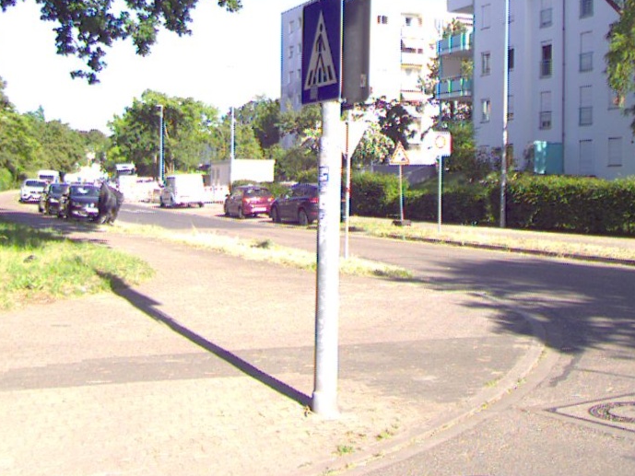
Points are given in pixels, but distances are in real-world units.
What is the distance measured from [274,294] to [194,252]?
5215mm

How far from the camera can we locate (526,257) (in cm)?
1883

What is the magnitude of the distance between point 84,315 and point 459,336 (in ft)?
13.2

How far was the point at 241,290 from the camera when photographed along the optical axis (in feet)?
40.1

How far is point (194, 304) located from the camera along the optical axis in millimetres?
11037

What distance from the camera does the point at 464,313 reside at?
11242 mm

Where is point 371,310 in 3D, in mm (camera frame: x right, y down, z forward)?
(641, 838, 11106)

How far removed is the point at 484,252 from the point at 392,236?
610cm

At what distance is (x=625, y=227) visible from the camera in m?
27.2

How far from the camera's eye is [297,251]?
1818cm

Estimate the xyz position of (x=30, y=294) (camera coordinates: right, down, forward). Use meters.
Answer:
(-3.53, 0.67, 11.06)

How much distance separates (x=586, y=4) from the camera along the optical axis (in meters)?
47.7

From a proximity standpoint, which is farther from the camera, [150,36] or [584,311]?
[150,36]

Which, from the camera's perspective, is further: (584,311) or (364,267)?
(364,267)

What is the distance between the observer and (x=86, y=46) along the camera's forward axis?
21.8 metres

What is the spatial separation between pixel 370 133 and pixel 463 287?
147 feet

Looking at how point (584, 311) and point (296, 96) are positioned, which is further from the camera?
point (584, 311)

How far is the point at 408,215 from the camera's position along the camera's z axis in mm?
34506

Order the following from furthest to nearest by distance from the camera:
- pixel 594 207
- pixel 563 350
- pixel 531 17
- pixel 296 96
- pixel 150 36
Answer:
pixel 531 17 > pixel 594 207 > pixel 150 36 > pixel 563 350 > pixel 296 96

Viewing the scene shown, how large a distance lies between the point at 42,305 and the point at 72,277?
1701 millimetres

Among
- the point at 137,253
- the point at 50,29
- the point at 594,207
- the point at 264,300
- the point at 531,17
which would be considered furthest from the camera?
the point at 531,17

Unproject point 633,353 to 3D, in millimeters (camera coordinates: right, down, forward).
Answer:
(2997, 1041, 8891)

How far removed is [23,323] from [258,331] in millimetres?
2433
